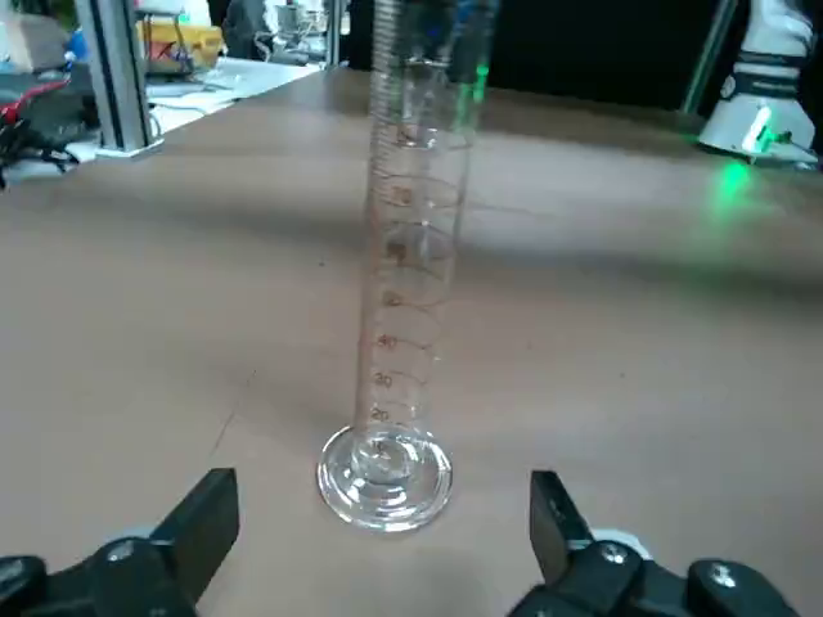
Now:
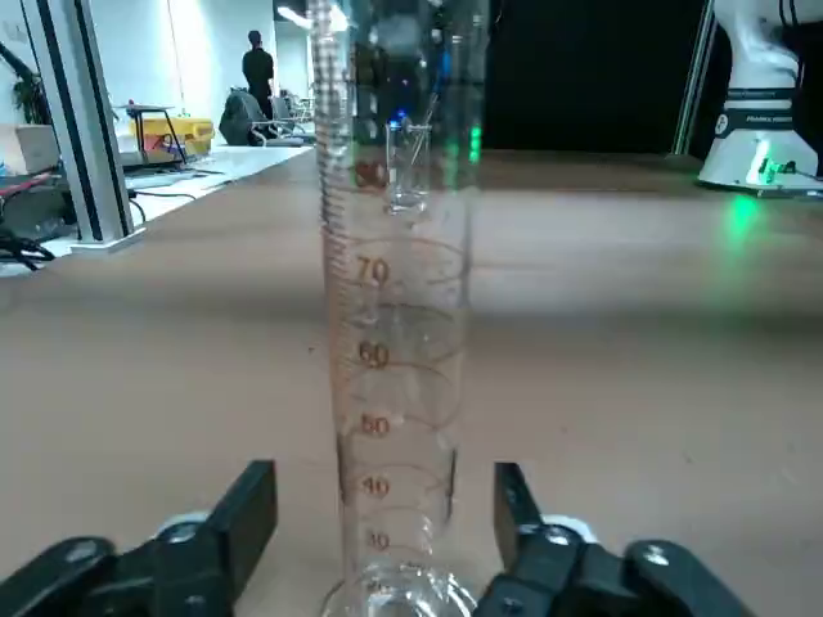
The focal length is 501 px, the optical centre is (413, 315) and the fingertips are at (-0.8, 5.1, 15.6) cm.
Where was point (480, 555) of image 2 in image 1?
[448, 436]
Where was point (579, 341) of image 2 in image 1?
[558, 278]
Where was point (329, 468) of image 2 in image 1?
[346, 355]
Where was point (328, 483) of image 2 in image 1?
[337, 366]
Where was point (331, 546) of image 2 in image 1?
[341, 408]
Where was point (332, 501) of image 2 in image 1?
[347, 379]
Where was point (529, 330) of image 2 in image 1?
[515, 264]
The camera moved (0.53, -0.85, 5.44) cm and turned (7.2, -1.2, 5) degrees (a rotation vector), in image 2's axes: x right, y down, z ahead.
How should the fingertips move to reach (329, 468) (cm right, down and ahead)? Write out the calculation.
In image 1: (346, 355)
Lens distortion: small
With the camera's turn undone = (346, 355) rotated by (-7.2, 1.2, -5) degrees = (362, 424)
Shift in y = 424 − 468 = -44 px
Pixels from centre = 424 − 315 = 109 px
Depth = (focal length × move down − pixels from centre × move ahead) / shift = (501 × (-0.85) − 109 × 5.44) / (-44) = (-425.85 − 592.96) / (-44) = -1018.81 / (-44) = 23.2 cm
Right of the camera = (x − centre x) × depth / focal length = (329 − 413) × 23.2 / 501 = -3.9 cm
Down from the camera = (y − centre y) × depth / focal length = (468 − 315) × 23.2 / 501 = 7.1 cm
Offset = (right, down, depth) − fingertips = (-3.9, 7.1, 23.2) − (-0.8, 5.1, 15.6) = (-3.1, 2.0, 7.6) cm
Between the fingers? no
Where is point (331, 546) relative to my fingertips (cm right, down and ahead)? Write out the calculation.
In image 1: (341, 408)
Lens distortion: small
With the camera's turn undone = (341, 408) rotated by (-7.2, 1.2, -5) degrees = (361, 480)
Shift in y = 480 − 546 = -66 px
Pixels from centre = 480 − 315 = 165 px
Depth = (focal length × move down − pixels from centre × move ahead) / shift = (501 × (-0.85) − 165 × 5.44) / (-66) = (-425.85 − 897.6) / (-66) = -1323.45 / (-66) = 20.1 cm
Right of the camera = (x − centre x) × depth / focal length = (331 − 413) × 20.1 / 501 = -3.3 cm
Down from the camera = (y − centre y) × depth / focal length = (546 − 315) × 20.1 / 501 = 9.3 cm
Offset = (right, down, depth) − fingertips = (-3.3, 9.3, 20.1) − (-0.8, 5.1, 15.6) = (-2.5, 4.2, 4.5) cm
Between the fingers? no
